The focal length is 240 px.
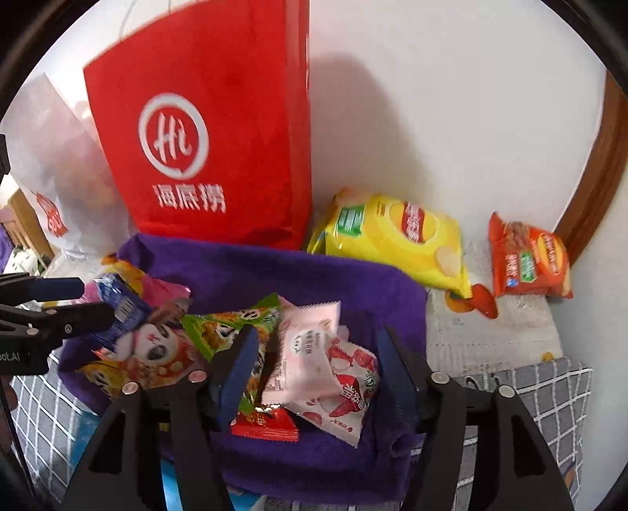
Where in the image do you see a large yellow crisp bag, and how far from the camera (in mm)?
[392,235], 247 mm

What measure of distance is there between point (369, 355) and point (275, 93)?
0.656ft

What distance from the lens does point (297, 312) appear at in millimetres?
198

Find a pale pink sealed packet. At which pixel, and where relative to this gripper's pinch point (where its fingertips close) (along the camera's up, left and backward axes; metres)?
(306, 353), offset (-0.025, 0.010, -0.036)

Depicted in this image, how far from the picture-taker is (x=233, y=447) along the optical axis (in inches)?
5.56

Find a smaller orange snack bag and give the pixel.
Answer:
(529, 259)

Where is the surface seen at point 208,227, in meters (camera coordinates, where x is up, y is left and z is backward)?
(0.043, 0.116, -0.234)

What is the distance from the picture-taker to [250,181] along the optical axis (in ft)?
0.611

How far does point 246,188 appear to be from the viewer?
19.2cm

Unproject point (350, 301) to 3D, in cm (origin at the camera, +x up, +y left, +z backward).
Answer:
(-3.2, -3.1, -23.1)

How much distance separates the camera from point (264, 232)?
0.746ft

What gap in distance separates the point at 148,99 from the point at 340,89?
203 mm

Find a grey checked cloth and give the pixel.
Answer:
[550, 393]

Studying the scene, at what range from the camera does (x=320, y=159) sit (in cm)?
28.9

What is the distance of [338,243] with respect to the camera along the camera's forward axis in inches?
9.57

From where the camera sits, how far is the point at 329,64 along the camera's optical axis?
7.90 inches

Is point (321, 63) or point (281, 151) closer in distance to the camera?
point (281, 151)

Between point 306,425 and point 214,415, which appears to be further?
point 306,425

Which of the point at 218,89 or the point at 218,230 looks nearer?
the point at 218,89

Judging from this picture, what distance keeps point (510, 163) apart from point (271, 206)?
33.1 cm

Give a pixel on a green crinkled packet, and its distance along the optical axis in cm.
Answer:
(227, 326), 15.8 cm

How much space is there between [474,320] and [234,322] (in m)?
0.249

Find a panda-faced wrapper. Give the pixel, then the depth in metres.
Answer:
(153,349), 0.128 metres
